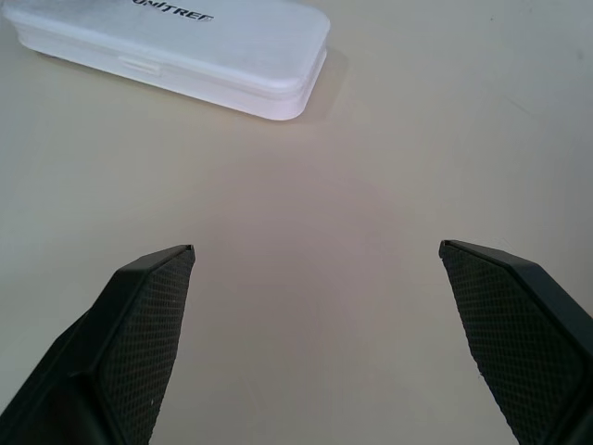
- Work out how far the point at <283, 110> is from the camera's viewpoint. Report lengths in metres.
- 0.206 metres.
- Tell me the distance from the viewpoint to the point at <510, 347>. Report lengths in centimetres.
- 7.1 centimetres.
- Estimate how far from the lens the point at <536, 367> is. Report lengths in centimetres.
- 6.4 centimetres.
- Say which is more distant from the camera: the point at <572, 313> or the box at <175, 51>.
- The box at <175, 51>.
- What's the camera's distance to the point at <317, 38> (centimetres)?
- 20.9 centimetres.
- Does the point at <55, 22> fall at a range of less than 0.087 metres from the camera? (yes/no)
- No.
